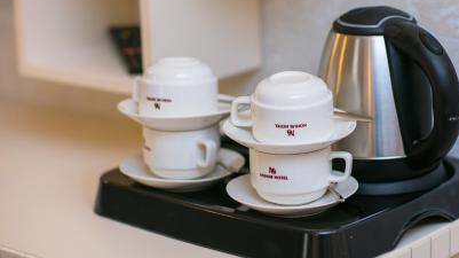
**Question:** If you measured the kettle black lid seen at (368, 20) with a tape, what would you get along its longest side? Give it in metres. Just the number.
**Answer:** 0.09

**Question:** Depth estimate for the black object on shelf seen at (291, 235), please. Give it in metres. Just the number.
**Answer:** 1.46

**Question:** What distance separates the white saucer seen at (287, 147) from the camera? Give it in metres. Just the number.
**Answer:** 1.44

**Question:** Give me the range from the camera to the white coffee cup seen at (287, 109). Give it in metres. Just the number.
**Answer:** 1.43

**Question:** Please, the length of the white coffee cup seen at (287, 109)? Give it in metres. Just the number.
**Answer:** 0.11

